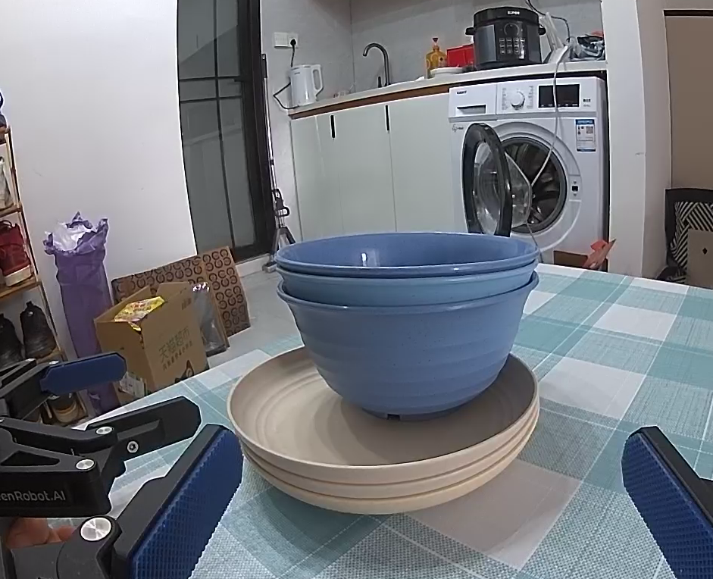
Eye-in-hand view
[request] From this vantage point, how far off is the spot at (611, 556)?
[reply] The spot at (611, 556) sits about 0.172 meters away.
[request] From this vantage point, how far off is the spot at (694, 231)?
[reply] The spot at (694, 231) sits about 1.567 meters away.
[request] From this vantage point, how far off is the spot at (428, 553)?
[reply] The spot at (428, 553) sits about 0.201 meters away.
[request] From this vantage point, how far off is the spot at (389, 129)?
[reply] The spot at (389, 129) sits about 2.070 meters away.
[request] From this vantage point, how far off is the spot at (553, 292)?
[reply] The spot at (553, 292) sits about 0.531 meters away.
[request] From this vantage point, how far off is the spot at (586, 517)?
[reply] The spot at (586, 517) sits about 0.201 meters away.
